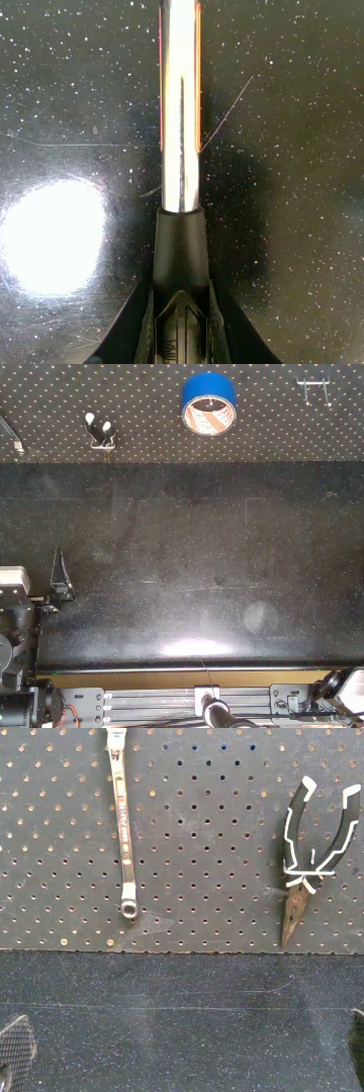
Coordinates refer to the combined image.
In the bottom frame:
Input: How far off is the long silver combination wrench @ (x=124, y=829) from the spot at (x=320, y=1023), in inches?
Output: Roughly 9.7 in
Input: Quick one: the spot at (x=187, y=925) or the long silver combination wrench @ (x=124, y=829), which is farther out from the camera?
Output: The spot at (x=187, y=925)
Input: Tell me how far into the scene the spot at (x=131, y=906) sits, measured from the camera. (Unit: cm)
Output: Roughly 34.4 cm
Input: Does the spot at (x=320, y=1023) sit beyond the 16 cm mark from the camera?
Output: Yes
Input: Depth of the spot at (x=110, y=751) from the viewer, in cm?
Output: Roughly 27.3 cm
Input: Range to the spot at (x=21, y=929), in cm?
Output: Roughly 36.0 cm
